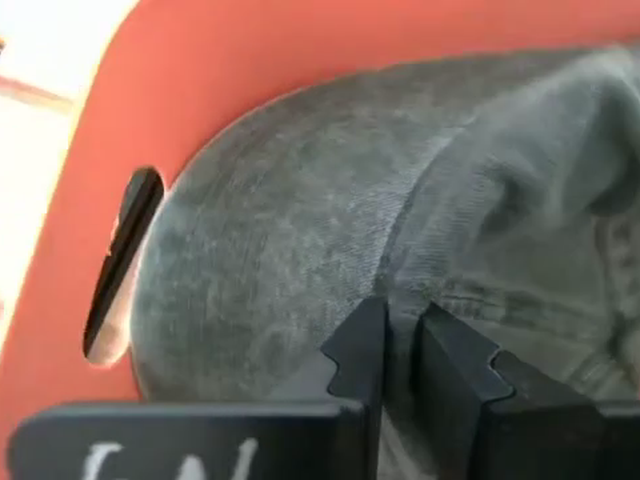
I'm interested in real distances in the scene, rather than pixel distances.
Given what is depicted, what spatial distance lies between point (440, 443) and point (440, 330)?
21 millimetres

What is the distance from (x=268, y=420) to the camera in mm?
35

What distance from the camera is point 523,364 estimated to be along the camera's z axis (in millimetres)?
66

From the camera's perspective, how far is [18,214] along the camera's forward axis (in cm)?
24.3

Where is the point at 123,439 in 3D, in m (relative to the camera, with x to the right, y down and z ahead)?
(-0.016, 0.016, 0.036)

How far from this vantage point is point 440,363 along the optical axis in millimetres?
75

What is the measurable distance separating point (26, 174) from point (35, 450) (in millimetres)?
256

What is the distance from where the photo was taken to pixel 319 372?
6.7 cm

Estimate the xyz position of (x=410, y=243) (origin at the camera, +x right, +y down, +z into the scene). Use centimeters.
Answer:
(2.1, 0.1, 9.8)

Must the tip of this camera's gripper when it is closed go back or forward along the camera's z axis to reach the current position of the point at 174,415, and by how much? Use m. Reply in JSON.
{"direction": "back", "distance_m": 0.073}

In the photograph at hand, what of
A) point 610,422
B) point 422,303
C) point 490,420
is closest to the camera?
point 610,422

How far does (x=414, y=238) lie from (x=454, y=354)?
34 mm

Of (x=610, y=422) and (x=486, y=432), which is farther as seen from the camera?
(x=486, y=432)

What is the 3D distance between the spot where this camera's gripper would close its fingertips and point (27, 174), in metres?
0.233

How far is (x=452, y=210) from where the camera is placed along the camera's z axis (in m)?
0.099

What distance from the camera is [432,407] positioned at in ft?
0.269

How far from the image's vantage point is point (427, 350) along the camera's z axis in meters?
0.083

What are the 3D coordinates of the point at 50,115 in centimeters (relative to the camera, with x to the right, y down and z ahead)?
(-14.9, -6.9, 25.4)

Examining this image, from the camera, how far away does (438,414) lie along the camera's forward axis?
79 mm

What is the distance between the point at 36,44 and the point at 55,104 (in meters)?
0.043

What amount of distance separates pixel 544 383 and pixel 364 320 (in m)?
0.037

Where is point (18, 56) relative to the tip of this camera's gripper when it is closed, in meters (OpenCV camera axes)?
(-0.194, -0.126, 0.158)

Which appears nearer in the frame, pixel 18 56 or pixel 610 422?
pixel 610 422

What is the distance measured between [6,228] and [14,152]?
0.141 feet

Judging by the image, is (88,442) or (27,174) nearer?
(88,442)

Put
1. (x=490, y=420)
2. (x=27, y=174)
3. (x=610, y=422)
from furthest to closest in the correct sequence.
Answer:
1. (x=27, y=174)
2. (x=490, y=420)
3. (x=610, y=422)
